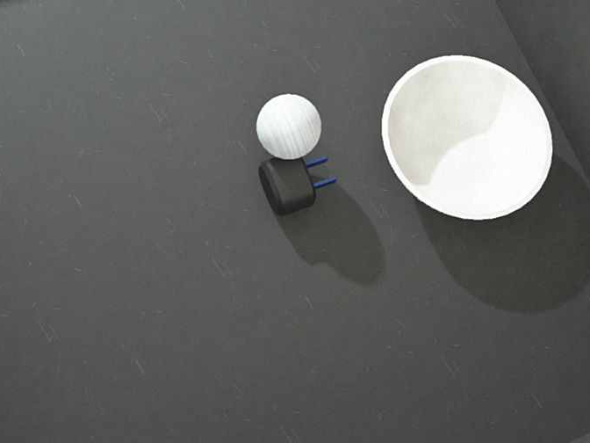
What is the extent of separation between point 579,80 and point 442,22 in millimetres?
91

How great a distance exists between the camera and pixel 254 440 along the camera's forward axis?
455 millimetres

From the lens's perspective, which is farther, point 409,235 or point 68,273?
point 409,235

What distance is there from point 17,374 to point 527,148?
0.977ft

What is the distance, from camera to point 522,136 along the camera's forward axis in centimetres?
51.5

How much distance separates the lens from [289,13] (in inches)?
21.00

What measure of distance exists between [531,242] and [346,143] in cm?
11.8

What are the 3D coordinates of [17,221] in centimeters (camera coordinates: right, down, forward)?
(-14.4, 0.0, 47.0)

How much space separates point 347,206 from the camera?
50.2cm

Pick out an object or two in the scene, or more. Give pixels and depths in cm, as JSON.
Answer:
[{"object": "bowl", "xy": [466, 137], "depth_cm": 52.2}, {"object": "plug", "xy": [290, 184], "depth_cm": 47.7}, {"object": "ball", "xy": [289, 127], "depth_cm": 45.9}]

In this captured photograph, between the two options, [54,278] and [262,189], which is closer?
[54,278]

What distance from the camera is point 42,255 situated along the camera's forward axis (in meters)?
0.47

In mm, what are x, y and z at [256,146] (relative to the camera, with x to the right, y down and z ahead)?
(-21, -42, 504)

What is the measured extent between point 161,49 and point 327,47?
96mm

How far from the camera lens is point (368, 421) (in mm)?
467

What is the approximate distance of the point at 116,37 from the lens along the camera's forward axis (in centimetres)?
51.1

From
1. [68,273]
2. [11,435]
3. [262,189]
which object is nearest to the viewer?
[11,435]

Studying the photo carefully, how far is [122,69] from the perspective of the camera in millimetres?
506
